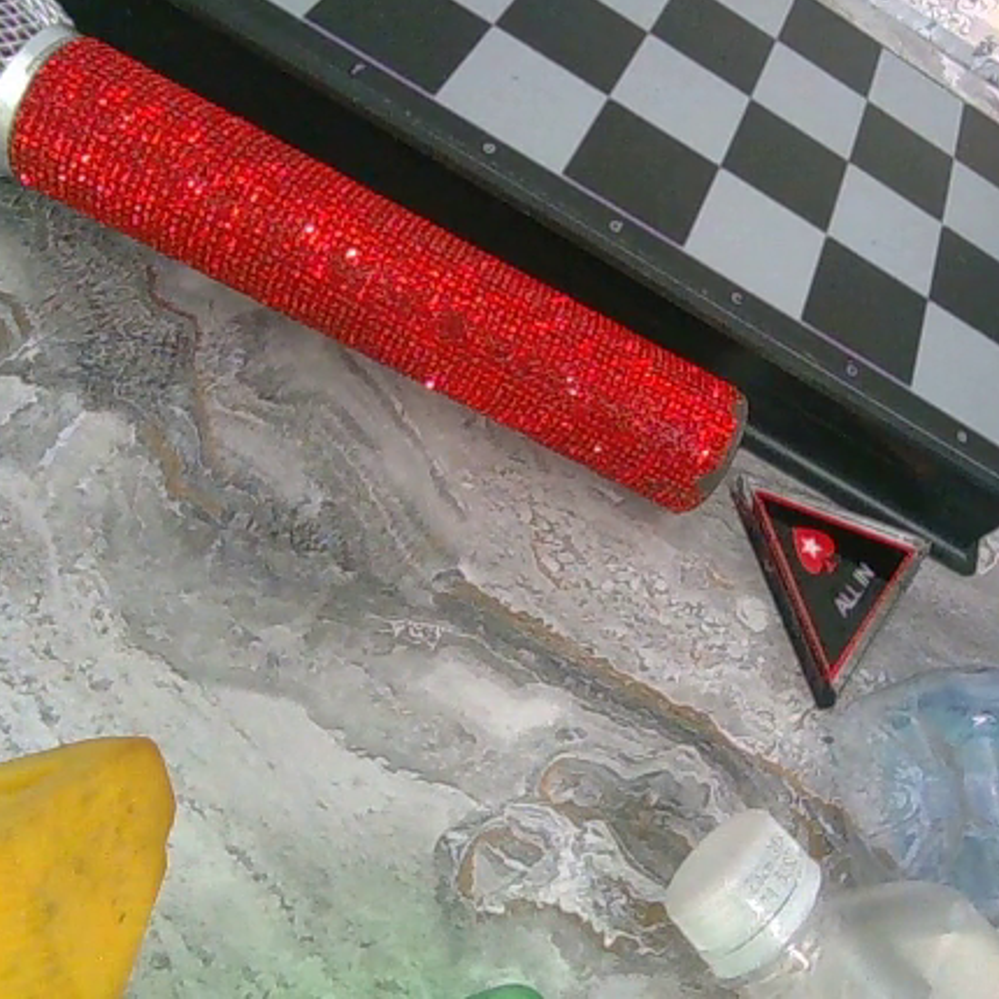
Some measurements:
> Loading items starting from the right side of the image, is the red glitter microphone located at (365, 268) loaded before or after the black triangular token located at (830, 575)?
after
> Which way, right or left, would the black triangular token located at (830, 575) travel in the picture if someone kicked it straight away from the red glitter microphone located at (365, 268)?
right
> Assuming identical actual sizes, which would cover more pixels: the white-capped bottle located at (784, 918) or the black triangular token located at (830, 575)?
the white-capped bottle
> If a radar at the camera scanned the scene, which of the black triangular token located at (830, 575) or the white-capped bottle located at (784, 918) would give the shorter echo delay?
the white-capped bottle
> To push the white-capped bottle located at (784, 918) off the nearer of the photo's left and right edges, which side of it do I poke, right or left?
left
